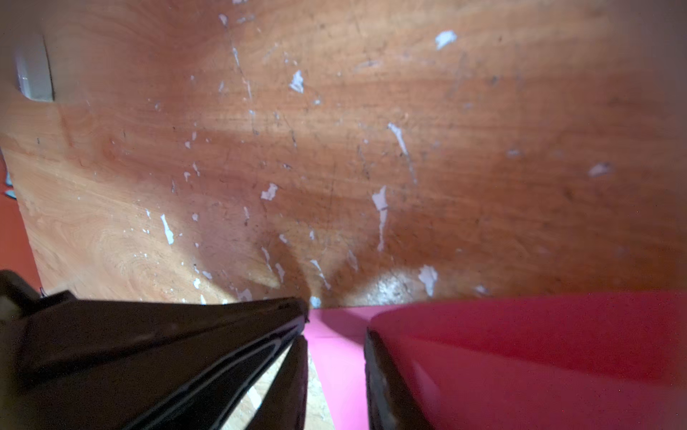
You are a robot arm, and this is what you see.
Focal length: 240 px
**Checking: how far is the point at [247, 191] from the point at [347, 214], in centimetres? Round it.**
roughly 5 cm

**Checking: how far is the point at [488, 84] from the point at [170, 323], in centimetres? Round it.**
roughly 12 cm

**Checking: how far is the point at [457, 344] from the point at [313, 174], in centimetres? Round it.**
roughly 7 cm

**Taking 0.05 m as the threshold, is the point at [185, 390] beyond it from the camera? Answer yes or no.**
yes

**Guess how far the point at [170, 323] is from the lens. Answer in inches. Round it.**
roughly 3 in

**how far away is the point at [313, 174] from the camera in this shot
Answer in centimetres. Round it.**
roughly 10 cm

